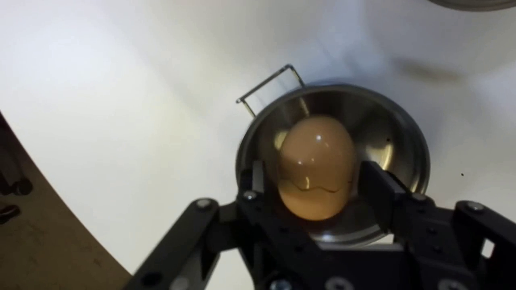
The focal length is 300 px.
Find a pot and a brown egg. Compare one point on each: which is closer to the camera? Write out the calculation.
Pot: pixel (388, 137), depth: about 18.1 cm
Brown egg: pixel (316, 167), depth: about 15.8 cm
Compare the depths: 15.8 < 18.1
Answer: brown egg
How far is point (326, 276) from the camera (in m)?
0.07
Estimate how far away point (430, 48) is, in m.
0.17
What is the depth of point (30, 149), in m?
0.24
